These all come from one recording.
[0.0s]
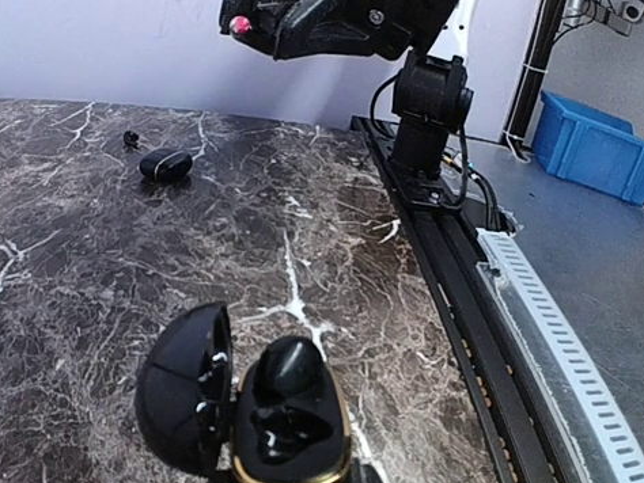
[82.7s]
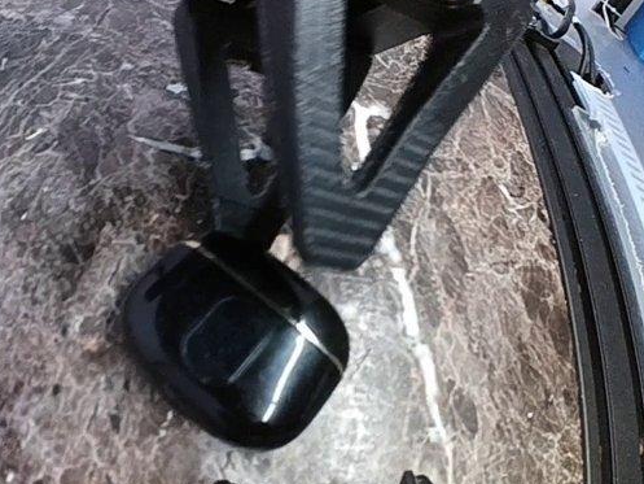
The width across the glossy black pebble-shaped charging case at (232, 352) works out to 2 inches.
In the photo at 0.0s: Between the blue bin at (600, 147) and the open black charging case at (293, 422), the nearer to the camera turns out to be the open black charging case.
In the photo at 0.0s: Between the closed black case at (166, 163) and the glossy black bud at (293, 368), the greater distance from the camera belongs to the closed black case.
